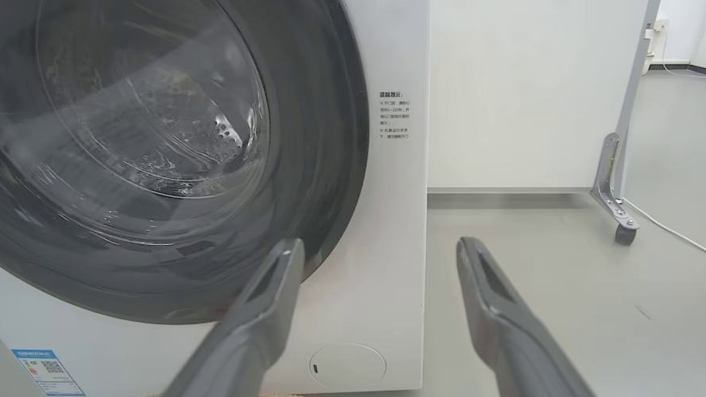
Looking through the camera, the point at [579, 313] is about 28.4 in away.
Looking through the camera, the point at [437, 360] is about 26.5 in away.
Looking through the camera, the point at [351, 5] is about 14.5 in away.
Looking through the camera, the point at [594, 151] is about 39.1 in away.
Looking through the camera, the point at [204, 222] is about 18.5 in away.
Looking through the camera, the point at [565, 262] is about 34.5 in away.
